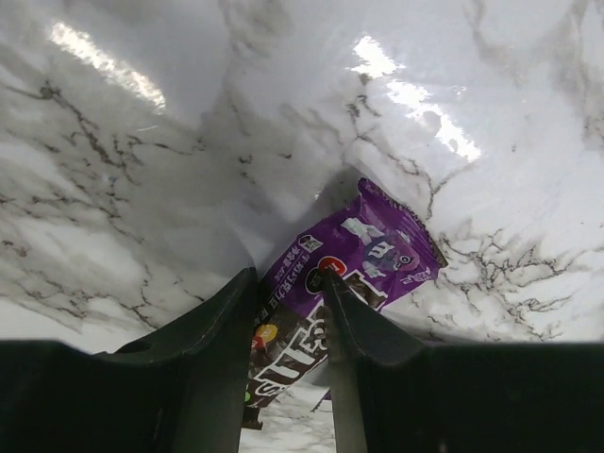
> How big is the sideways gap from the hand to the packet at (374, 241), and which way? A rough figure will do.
Right: 3 centimeters
